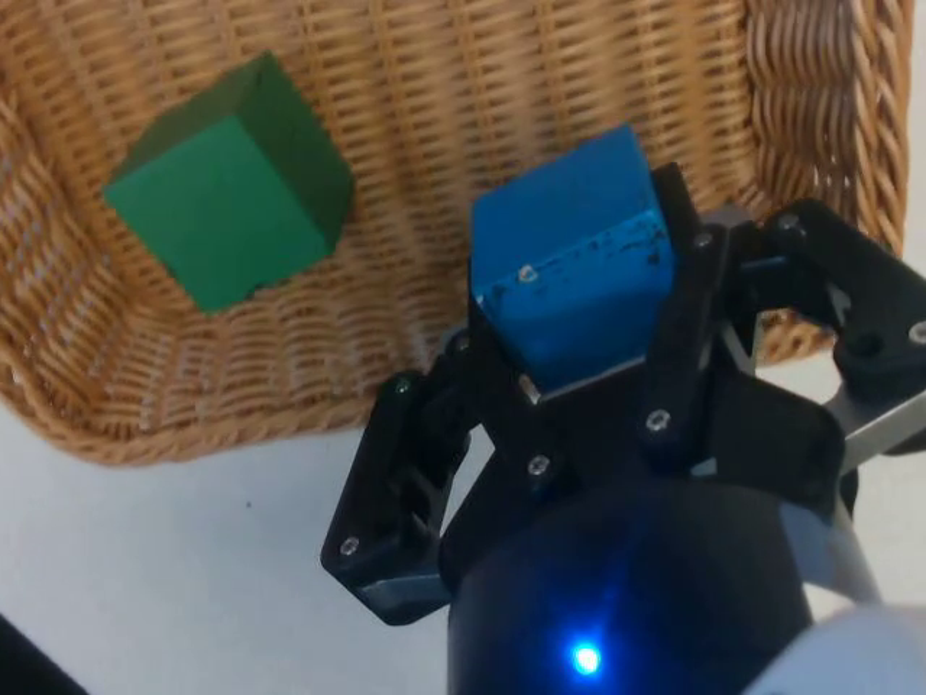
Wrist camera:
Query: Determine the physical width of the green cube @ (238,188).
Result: 2.7 inches.
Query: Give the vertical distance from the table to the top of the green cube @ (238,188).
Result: 2.5 inches.
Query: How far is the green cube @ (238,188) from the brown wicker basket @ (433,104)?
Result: 2.9 inches.
